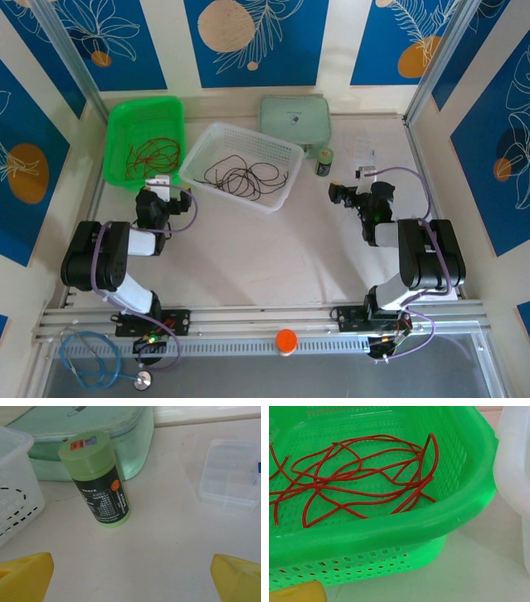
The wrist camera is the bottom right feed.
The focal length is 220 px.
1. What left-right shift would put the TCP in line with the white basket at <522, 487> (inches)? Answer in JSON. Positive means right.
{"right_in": 1.3}
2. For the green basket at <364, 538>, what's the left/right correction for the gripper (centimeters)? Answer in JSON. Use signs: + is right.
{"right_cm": -2.9}
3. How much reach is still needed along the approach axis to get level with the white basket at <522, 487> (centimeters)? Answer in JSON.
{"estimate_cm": 1.2}
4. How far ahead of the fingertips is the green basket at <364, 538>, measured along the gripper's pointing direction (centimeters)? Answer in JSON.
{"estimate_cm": 0.7}
